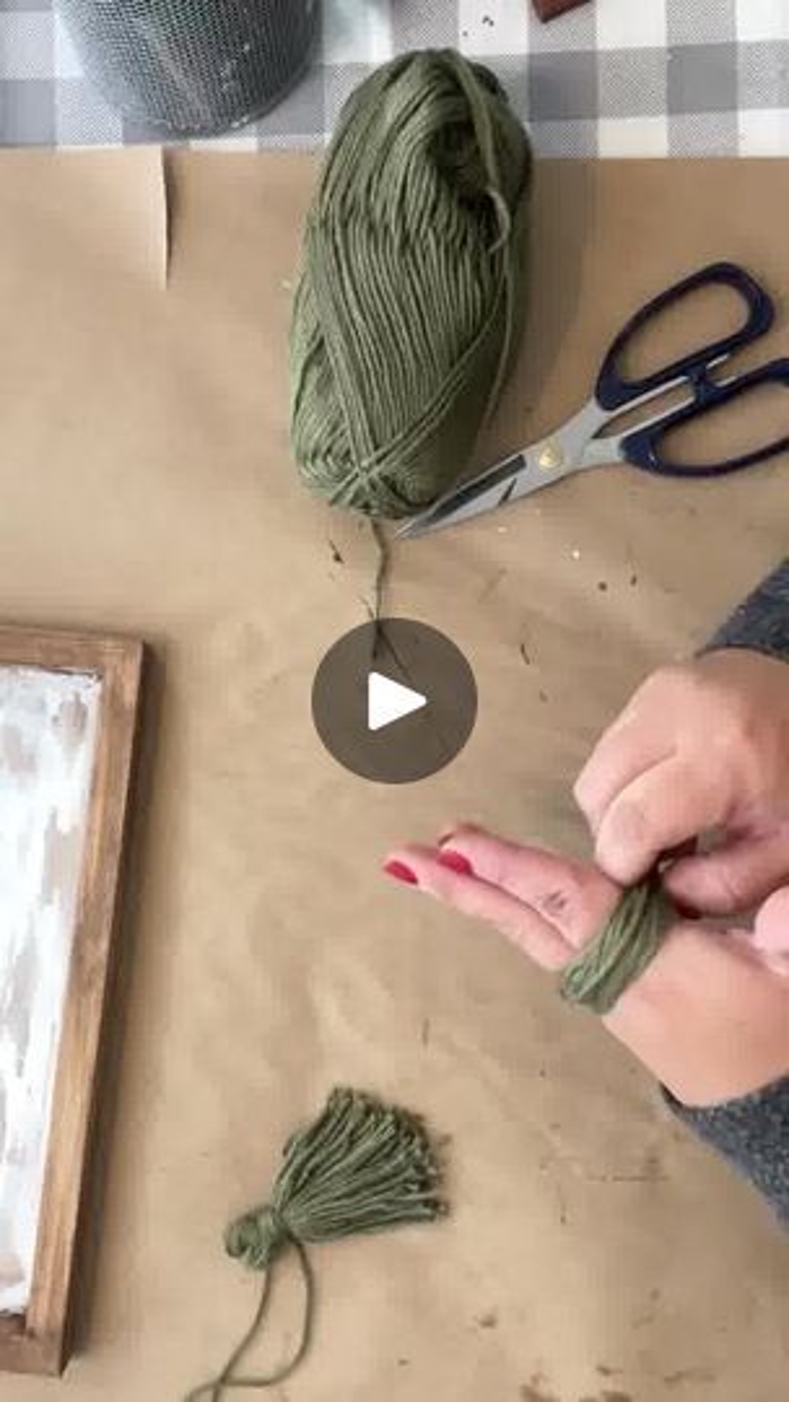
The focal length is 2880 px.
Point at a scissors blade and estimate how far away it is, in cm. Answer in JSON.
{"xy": [491, 489], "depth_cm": 96.8}
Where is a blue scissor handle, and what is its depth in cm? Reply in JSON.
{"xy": [696, 359], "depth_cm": 97.3}
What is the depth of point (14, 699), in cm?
97.3
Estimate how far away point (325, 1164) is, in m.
0.944
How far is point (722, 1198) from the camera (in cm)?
93.8
